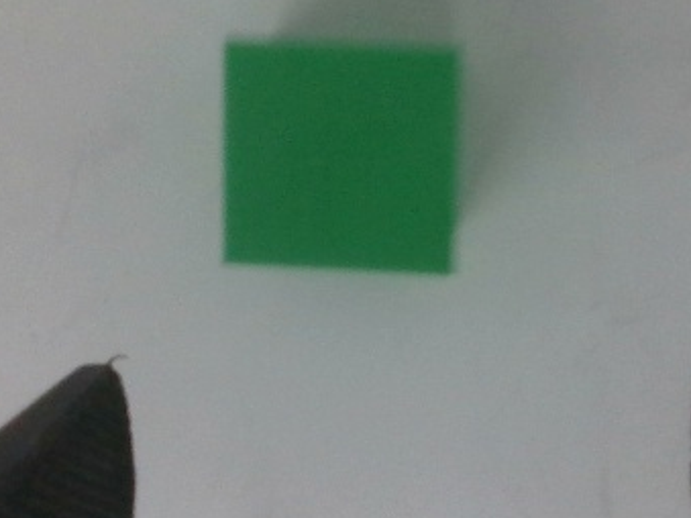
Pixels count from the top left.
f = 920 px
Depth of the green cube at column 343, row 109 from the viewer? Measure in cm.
18.7 centimeters.
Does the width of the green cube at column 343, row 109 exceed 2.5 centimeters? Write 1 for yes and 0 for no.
1
